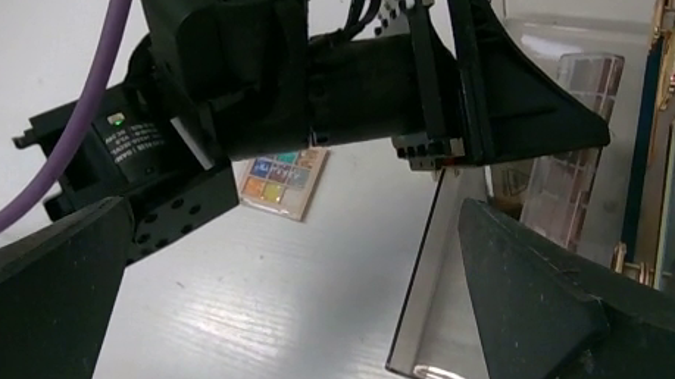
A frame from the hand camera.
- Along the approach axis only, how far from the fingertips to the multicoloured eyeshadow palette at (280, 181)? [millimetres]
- ~221 mm.
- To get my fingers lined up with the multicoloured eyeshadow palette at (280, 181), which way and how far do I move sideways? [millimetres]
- 26 mm left.
